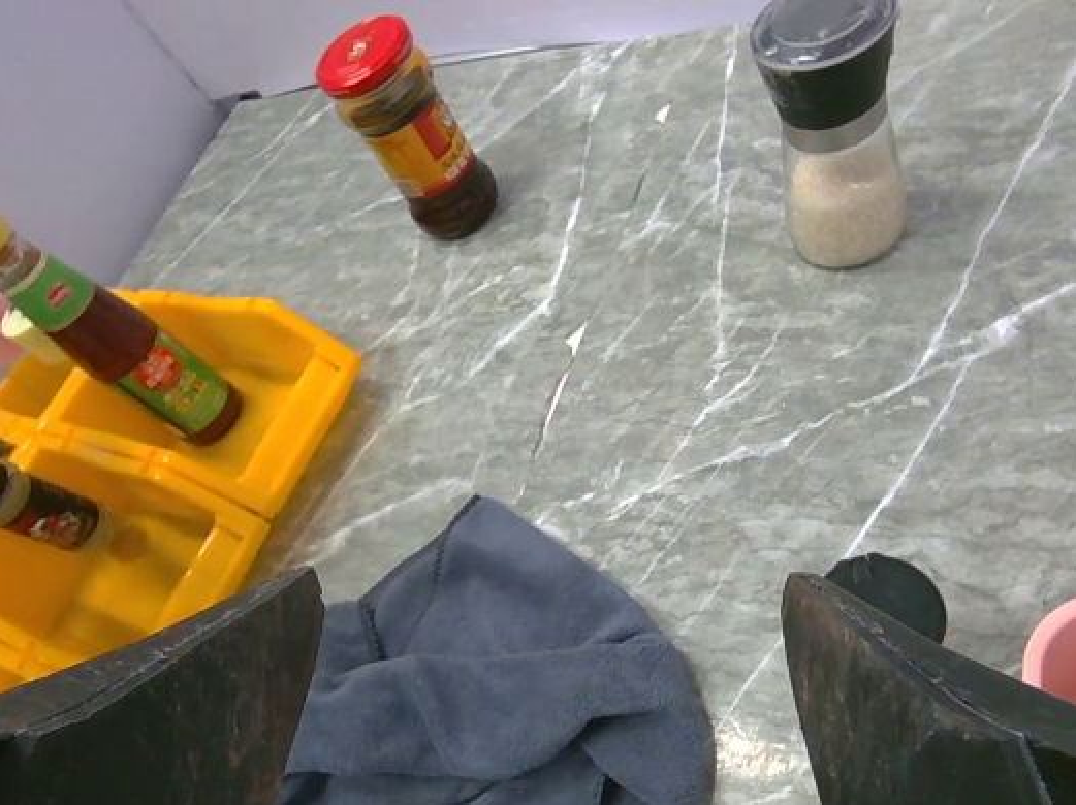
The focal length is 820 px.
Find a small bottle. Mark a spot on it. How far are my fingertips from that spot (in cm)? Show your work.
Where the fingertips would meet: at (545, 592), depth ≈ 14.9 cm
Small bottle: at (108, 335), depth ≈ 49.1 cm
Ahead = object depth − fingertip depth = 49.1 − 14.9 = 34.2 cm
Right of the fingertips ≈ -27.9 cm
Down from the fingertips ≈ -11.3 cm
Distance = √(ahead² + right² + down²) = √(34.2² + (-27.9)² + (-11.3)²) = 45.6 cm
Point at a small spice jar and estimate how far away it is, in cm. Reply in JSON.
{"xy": [374, 71], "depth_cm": 47.6}
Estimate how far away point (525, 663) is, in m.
0.38
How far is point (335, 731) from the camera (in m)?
0.36
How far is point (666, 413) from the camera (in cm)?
44.6
